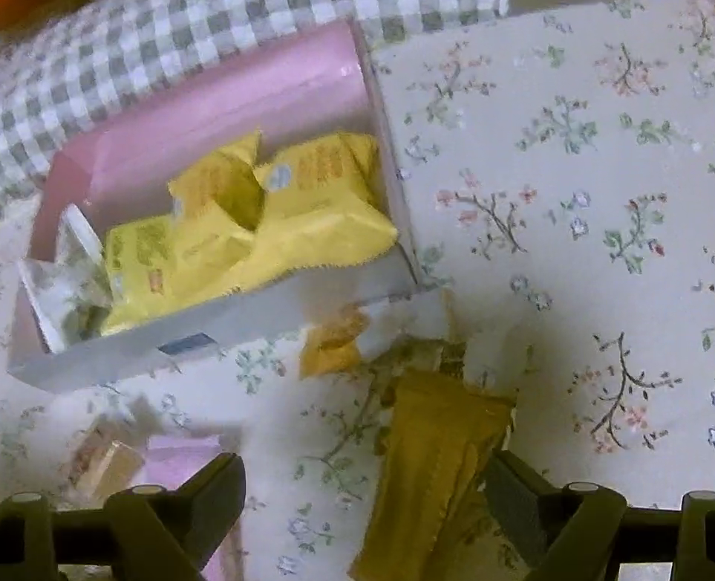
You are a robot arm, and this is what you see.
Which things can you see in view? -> I can see an open box, yellow packets, a whitish packet, a brownish-gold packet, a pink packet, a floral cloth, a checked cloth and black gripper fingers.
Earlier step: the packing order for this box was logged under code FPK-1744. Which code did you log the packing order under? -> FPK-1744
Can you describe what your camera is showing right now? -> My camera shows an open box of yellow packets on a flowery cloth, with more wrapped packets lying in front of it near my gripper's black fingers.
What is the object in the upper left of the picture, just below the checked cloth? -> It is an open box with a pink inside, holding several wrapped packets.
Nearer to camera: the grey checked cushion at (193, 1), or the small orange pack at (332, 343)? -> The small orange pack.
